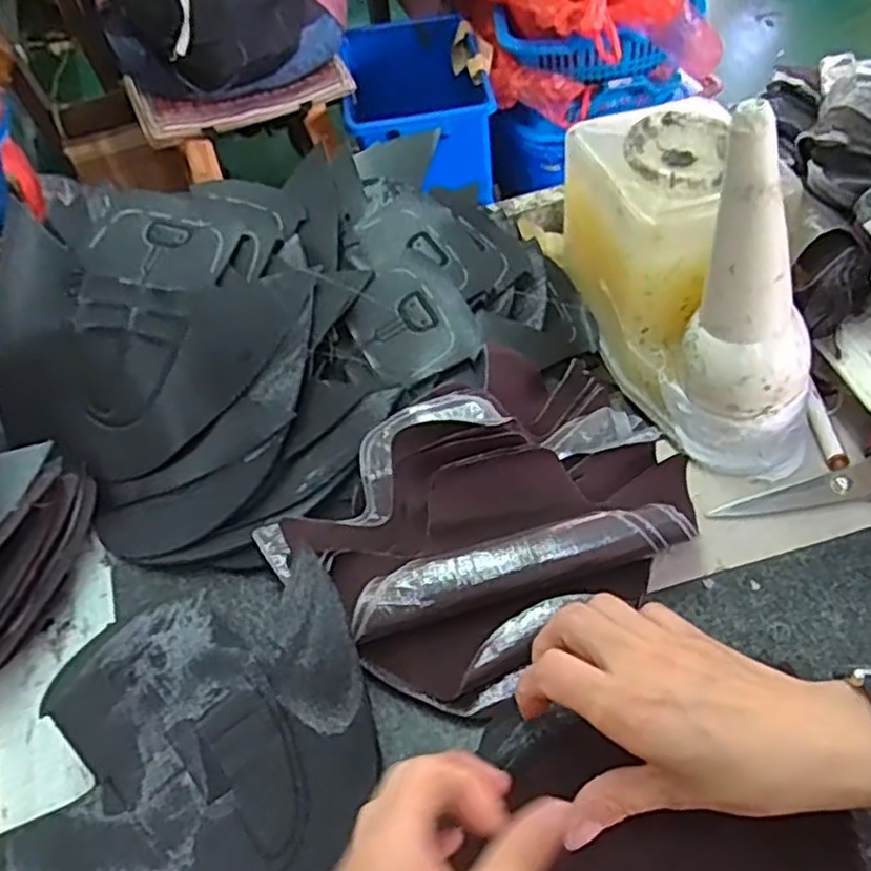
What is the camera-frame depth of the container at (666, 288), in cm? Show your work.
Edge pixels: (671, 102), (732, 477)
Actual size across the view ≈ 21.2 cm
Apparent size = √((732 − 671)² + (477 − 102)²) = 380 px
Focal length ≈ 750 px
Depth = focal length × actual size ÷ apparent size = 750 × 21.2 ÷ 380 = 41.8 cm
